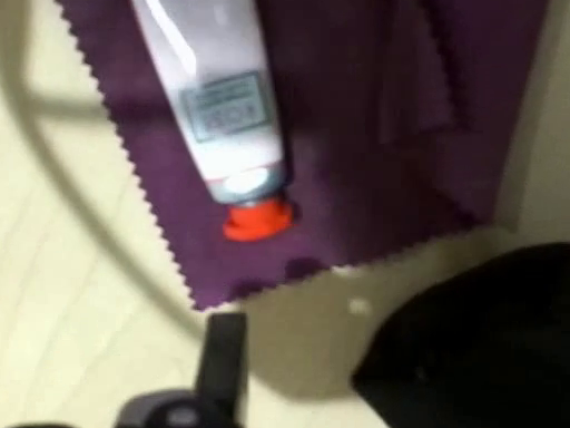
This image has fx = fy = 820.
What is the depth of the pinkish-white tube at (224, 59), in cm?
19.6
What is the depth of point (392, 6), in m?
0.190
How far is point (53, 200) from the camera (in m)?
0.215
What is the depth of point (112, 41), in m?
0.191
